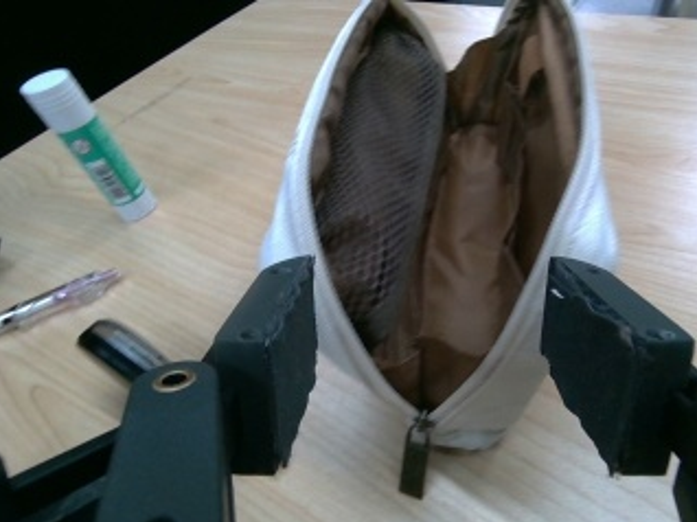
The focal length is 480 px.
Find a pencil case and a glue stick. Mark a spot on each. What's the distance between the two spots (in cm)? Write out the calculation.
Pencil case: pixel (448, 235), depth ≈ 25.8 cm
Glue stick: pixel (51, 93), depth ≈ 25.5 cm
Gap in the image plane ≈ 22.8 cm
Depth gap = 25.8 - 25.5 = 0.3 cm
Total distance = sqrt(gap in the image plane^2 + depth gap^2) = sqrt(22.8^2 + 0.3^2) = 22.8 cm
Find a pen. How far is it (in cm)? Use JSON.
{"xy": [84, 290], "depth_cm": 27.6}
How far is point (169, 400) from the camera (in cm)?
6.2
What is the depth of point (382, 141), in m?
0.20
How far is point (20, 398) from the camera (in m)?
0.24
